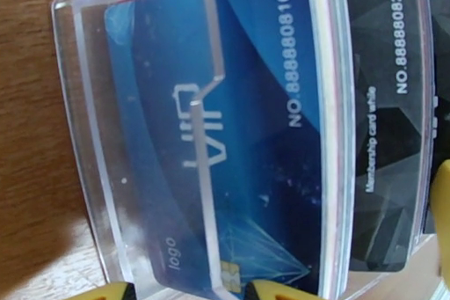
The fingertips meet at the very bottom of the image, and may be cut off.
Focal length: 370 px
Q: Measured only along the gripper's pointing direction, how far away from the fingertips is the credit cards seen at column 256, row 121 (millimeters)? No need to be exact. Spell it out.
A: Eight millimetres.
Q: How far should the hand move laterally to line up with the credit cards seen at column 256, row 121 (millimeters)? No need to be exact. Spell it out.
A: Ten millimetres right.
